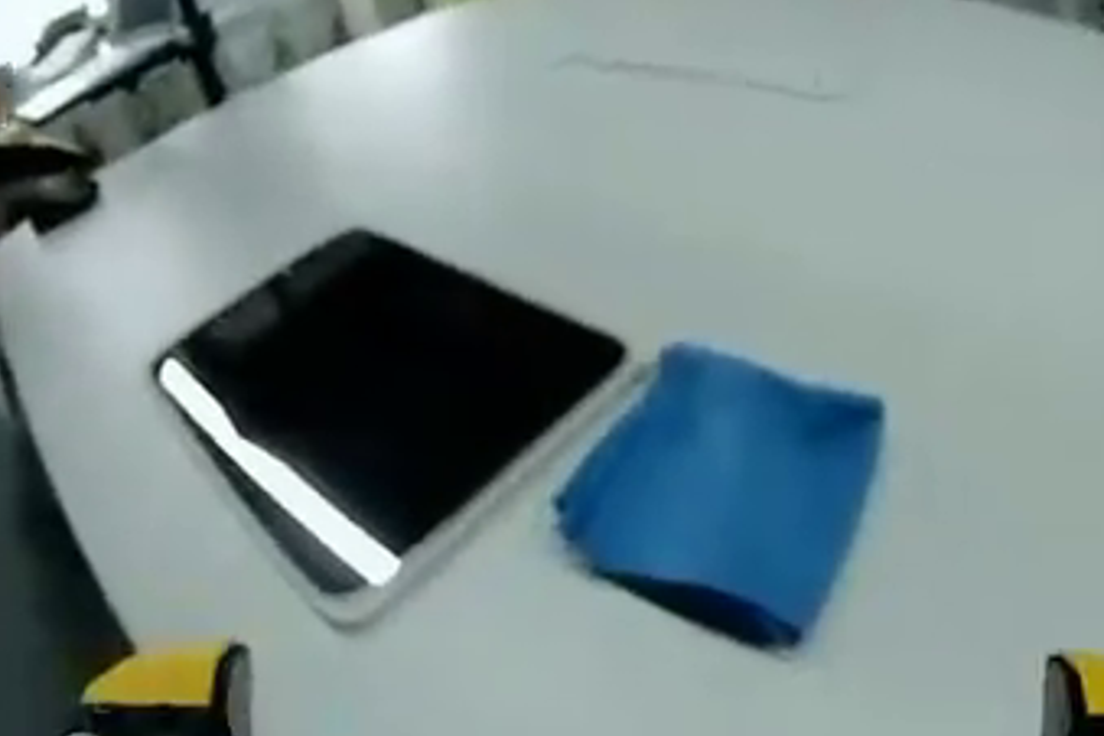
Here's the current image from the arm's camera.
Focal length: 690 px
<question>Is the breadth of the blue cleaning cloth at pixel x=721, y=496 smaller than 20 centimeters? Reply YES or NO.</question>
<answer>YES.</answer>
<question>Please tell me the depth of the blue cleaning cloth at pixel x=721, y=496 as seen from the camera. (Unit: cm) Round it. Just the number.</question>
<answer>21</answer>
